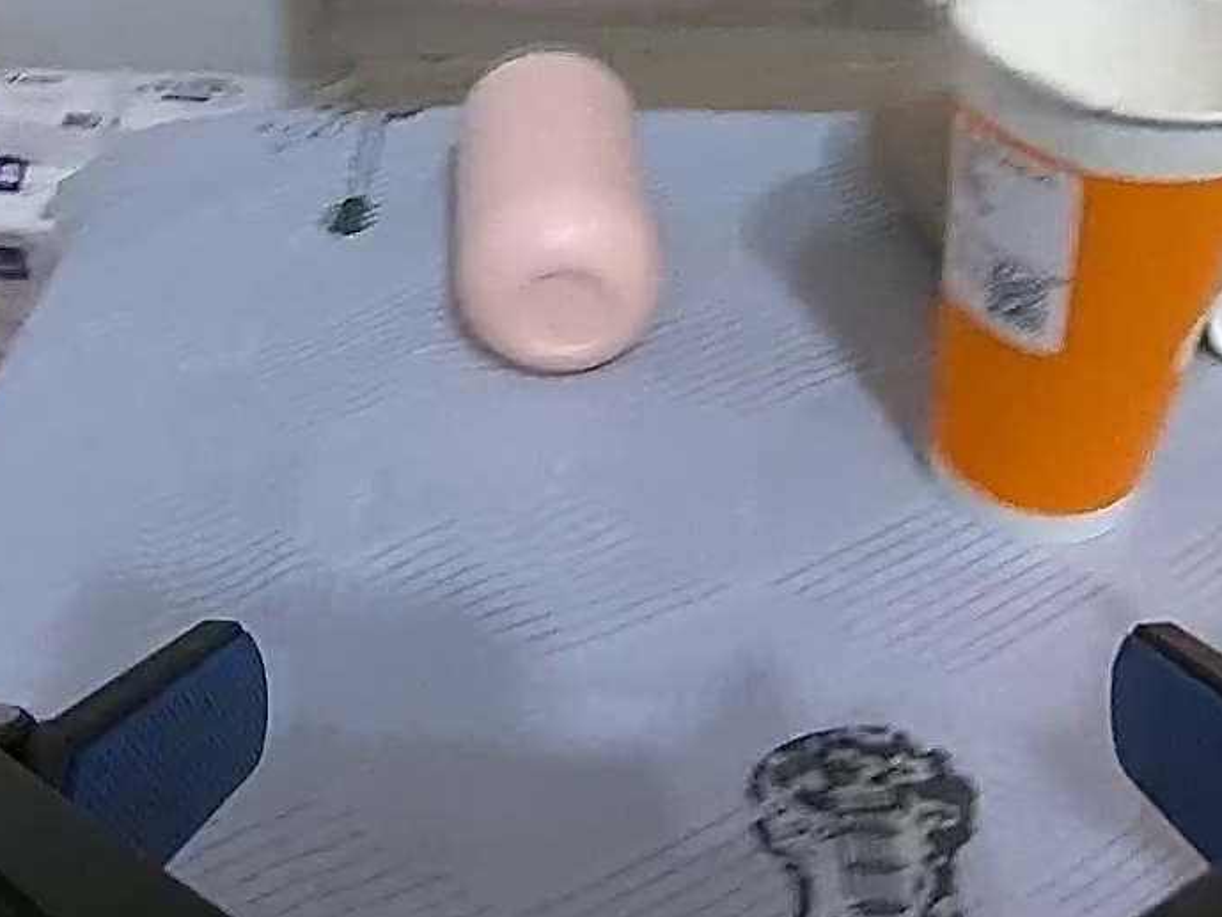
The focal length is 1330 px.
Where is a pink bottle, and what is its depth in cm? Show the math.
Pixel: (554, 243)
Opposite edges: (454, 211), (648, 211)
Size in pixels = 648 - 454 = 194 px
Real size ≈ 5.7 cm
Depth = focal length * real size / size in pixels = 1330 * 5.7 / 194 = 39.1 cm
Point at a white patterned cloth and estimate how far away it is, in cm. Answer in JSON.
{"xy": [545, 611], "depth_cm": 31.5}
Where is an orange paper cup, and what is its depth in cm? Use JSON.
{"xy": [1047, 403], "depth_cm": 31.2}
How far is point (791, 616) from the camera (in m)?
0.317
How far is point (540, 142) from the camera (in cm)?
39.0
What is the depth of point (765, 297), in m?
0.429
